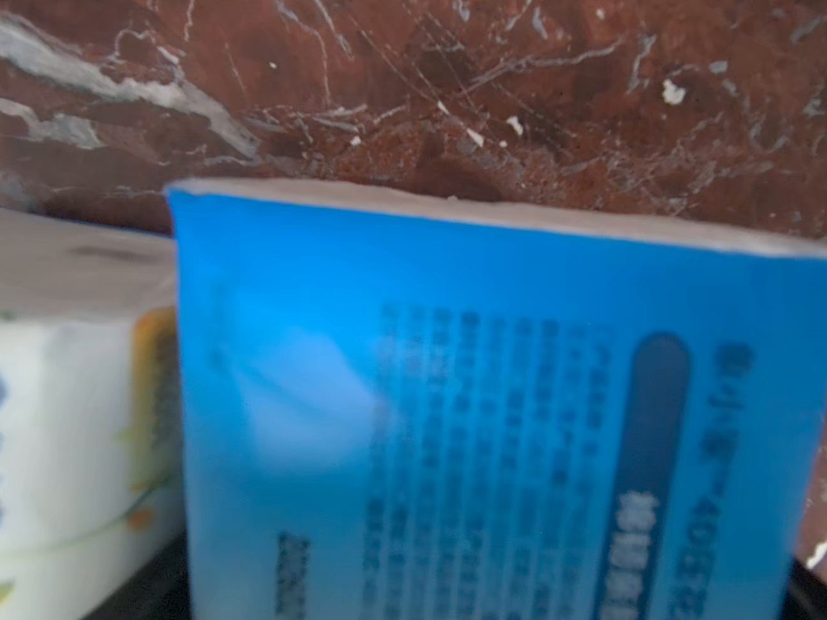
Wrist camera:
need to line up on the floral pack @ column 6, row 438, how much each way
In mm, please.
Answer:
Left 63 mm; up 42 mm
How far into the scene is the floral pack @ column 6, row 438, counting from the camera? In mm, please.
Answer:
About 58 mm
